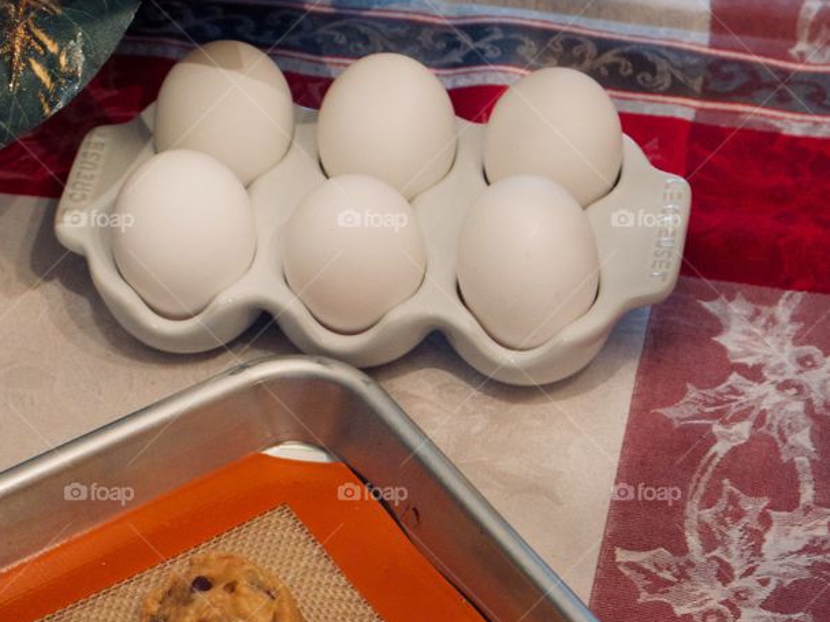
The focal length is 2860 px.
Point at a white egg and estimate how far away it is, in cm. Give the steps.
Location: (527, 261)
Edge pixels: (524, 177), (528, 349)
Size in the image = sqrt((528 - 524)^2 + (349 - 177)^2) = 172 px
Actual size ≈ 5.1 cm
Distance from the camera = focal length * actual size / size in the image = 2860 * 5.1 / 172 = 84.8 cm
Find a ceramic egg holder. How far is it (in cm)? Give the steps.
Location: (434, 306)
Edge pixels: (60, 238), (674, 275)
Size in the image = sqrt((674 - 60)^2 + (275 - 238)^2) = 615 px
Actual size ≈ 18.6 cm
Distance from the camera = focal length * actual size / size in the image = 2860 * 18.6 / 615 = 86.5 cm
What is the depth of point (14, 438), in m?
0.86
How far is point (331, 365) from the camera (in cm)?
82.9
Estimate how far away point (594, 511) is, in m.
0.83
